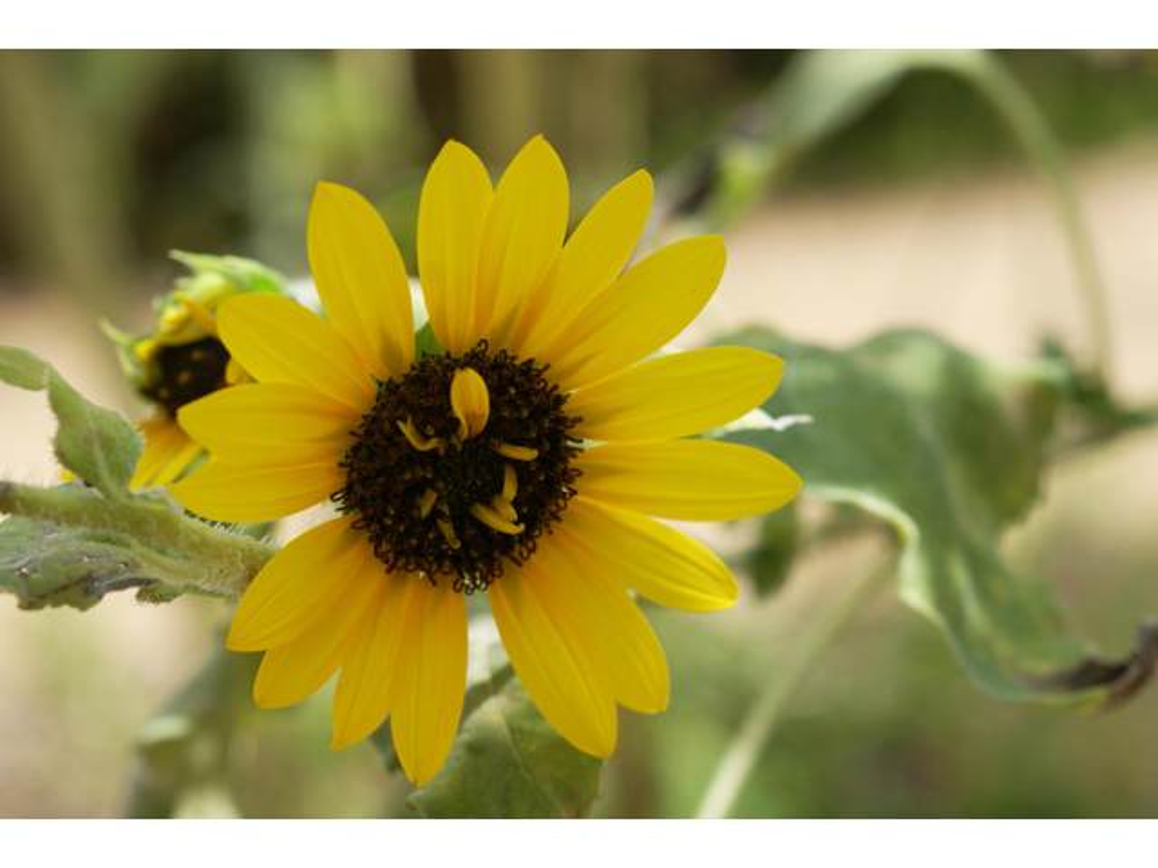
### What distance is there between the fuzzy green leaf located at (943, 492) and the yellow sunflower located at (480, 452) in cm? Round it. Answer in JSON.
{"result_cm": 7}

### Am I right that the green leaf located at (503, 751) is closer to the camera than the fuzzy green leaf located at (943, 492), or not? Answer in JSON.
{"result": true}

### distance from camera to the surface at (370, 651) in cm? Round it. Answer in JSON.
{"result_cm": 15}

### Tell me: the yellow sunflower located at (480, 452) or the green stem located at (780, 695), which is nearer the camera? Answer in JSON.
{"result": "yellow sunflower"}

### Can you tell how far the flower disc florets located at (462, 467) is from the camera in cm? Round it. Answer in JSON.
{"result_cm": 16}

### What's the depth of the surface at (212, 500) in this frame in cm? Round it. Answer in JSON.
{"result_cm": 14}

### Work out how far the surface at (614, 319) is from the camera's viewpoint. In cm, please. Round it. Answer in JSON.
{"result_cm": 15}

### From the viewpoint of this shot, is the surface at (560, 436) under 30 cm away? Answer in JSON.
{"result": true}

